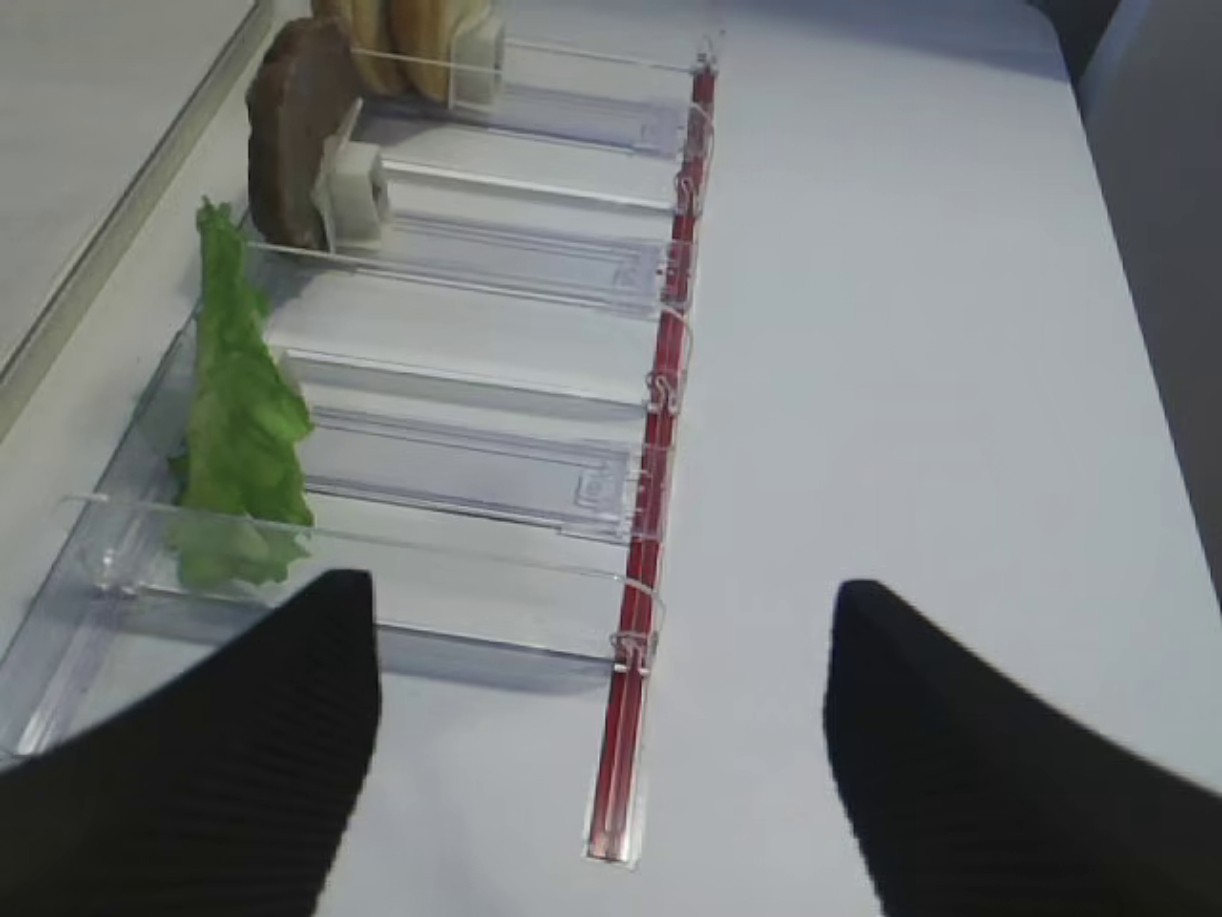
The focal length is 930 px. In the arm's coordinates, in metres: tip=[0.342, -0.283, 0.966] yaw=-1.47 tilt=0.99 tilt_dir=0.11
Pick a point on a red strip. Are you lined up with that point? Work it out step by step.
Red strip: pixel (625, 705)
Where the gripper would land if lowered vertically: (609, 873)
Error right in the picture ≈ 0.005 m
Error up in the picture ≈ 0.047 m
Picture right, in the arm's axes = (cos(yaw), sin(yaw)) = (cos(-1.47), sin(-1.47)) = (0.101, -0.995)
Picture up, in the arm's axes = (-sin(yaw), cos(yaw)) = (0.995, 0.101)
Move = error right · picture right + error up · picture up = 0.005 · (0.101, -0.995) + 0.047 · (0.995, 0.101) = (0.047, 0.000) m
Target = tip + move = (0.342, -0.283) + (0.047, 0.000) = (0.389, -0.283) m
Length of the move = √(0.047² + 0.000²) = 0.047 m
Lined up (within 0.02 m)? 0.047 ≥ 0.02, so no
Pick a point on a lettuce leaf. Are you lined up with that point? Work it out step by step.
Lettuce leaf: pixel (239, 469)
Where the gripper would land if lowered vertically: (609, 873)
Error right in the picture ≈ -0.107 m
Error up in the picture ≈ 0.095 m
Picture right, in the arm's axes = (cos(yaw), sin(yaw)) = (cos(-1.47), sin(-1.47)) = (0.101, -0.995)
Picture up, in the arm's axes = (-sin(yaw), cos(yaw)) = (0.995, 0.101)
Move = error right · picture right + error up · picture up = -0.107 · (0.101, -0.995) + 0.095 · (0.995, 0.101) = (0.084, 0.116) m
Target = tip + move = (0.342, -0.283) + (0.084, 0.116) = (0.426, -0.167) m
Length of the move = √(0.084² + 0.116²) = 0.143 m
Lined up (within 0.02 m)? 0.143 ≥ 0.02, so no
